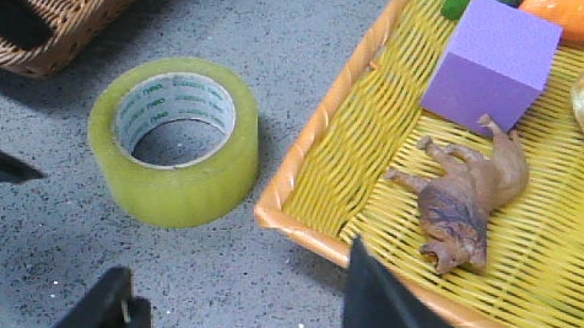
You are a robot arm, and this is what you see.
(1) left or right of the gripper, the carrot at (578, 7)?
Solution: Right.
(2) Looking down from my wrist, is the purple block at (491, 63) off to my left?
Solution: Nope.
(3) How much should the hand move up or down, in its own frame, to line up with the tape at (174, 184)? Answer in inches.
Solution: Down 3.2 in.
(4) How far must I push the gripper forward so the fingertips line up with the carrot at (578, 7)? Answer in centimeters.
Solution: About 34.3 cm.
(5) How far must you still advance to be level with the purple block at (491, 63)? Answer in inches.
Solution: About 10.6 in.
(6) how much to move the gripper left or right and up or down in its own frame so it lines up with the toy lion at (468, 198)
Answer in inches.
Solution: Right 5.2 in, then down 3.2 in.
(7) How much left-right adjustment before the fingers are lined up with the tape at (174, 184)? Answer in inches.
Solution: Left 1.5 in.
